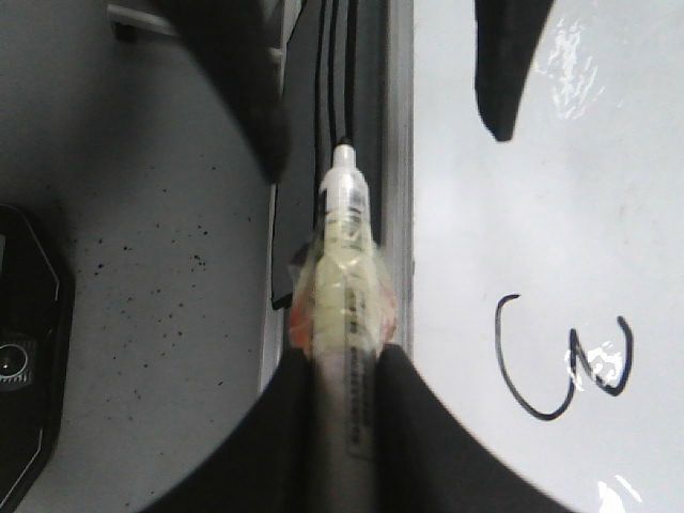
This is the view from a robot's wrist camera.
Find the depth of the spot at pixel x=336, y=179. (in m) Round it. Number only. 0.15
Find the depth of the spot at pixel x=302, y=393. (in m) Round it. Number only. 0.09
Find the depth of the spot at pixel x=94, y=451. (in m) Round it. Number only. 0.94
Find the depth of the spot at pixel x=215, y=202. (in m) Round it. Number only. 1.13
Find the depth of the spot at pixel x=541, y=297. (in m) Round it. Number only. 0.28
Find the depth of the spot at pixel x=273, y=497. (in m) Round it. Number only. 0.06
